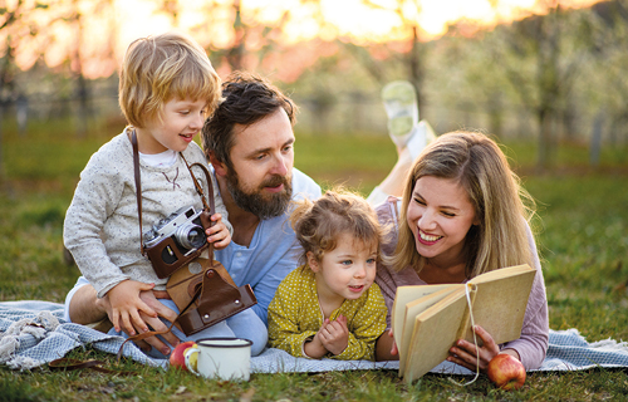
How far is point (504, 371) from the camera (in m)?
2.70
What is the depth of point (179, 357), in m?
2.67
